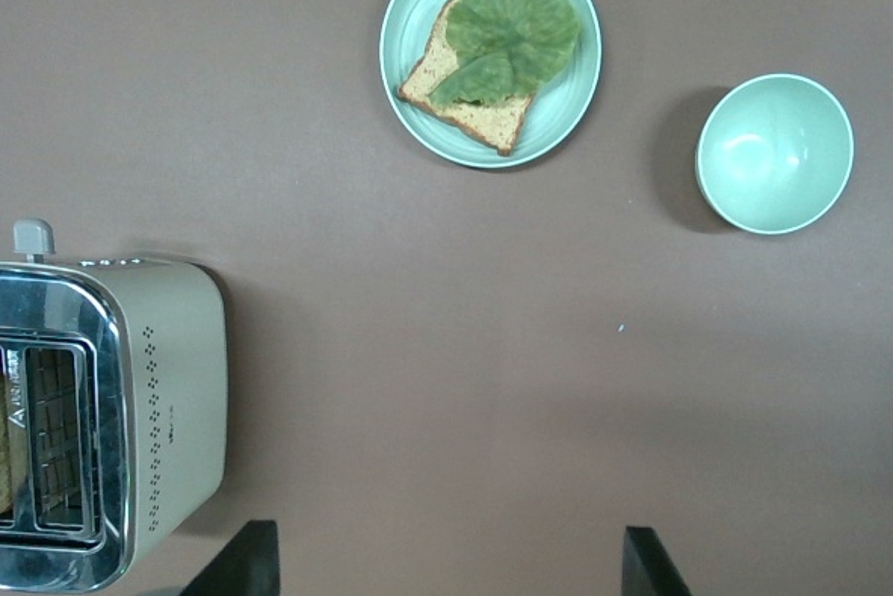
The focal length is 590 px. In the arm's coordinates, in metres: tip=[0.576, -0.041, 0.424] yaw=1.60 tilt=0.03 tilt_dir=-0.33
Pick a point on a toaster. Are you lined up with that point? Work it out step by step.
Toaster: pixel (112, 344)
Going straight down, the gripper lands at: (483, 347)
Error right in the picture ~ -0.260 m
Error up in the picture ~ 0.031 m
Picture right, in the arm's axes = (cos(yaw), sin(yaw)) = (cos(1.60), sin(1.60)) = (-0.029, 1.000)
Picture up, in the arm's axes = (-sin(yaw), cos(yaw)) = (-1.000, -0.029)
Move = error right * picture right + error up * picture up = -0.260 * (-0.029, 1.000) + 0.031 * (-1.000, -0.029) = (-0.023, -0.261) m
New position = tip + move = (0.576, -0.041) + (-0.023, -0.261) = (0.553, -0.302) m
Length of the move = sqrt((-0.023)**2 + (-0.261)**2) = 0.262 m
Lined up (within 0.02 m)? 0.262 >= 0.02, so no
